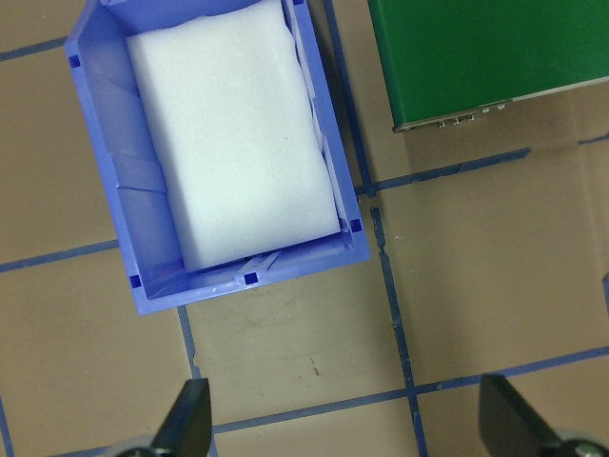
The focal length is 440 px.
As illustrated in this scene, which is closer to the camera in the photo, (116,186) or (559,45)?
(116,186)

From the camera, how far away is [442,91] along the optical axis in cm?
41.2

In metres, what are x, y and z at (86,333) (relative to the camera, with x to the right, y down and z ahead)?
(-0.258, 0.122, 0.512)

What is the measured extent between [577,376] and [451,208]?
237mm

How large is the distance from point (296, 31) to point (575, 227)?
36.2cm

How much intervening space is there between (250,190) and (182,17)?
0.191m

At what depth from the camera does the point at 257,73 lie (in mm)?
456

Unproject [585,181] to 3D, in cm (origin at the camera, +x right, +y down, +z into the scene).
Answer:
(30.3, -5.2, 48.1)

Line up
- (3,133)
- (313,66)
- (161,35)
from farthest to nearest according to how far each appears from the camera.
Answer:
(3,133)
(161,35)
(313,66)

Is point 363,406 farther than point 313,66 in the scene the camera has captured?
Yes

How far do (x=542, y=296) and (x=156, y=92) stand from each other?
0.473m

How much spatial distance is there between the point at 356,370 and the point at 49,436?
371mm

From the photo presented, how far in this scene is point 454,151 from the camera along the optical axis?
0.484 m

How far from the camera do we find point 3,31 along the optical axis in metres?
0.497

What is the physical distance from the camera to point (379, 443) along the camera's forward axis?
1.656ft

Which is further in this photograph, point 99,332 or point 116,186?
point 99,332

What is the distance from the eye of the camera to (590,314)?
488mm

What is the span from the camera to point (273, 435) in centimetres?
50.9

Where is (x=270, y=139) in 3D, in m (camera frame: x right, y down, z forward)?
(-0.039, -0.093, 0.459)

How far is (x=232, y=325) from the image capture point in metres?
0.504

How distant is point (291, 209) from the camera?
0.461 meters

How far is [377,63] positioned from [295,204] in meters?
0.181

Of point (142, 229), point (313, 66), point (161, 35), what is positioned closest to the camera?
point (313, 66)
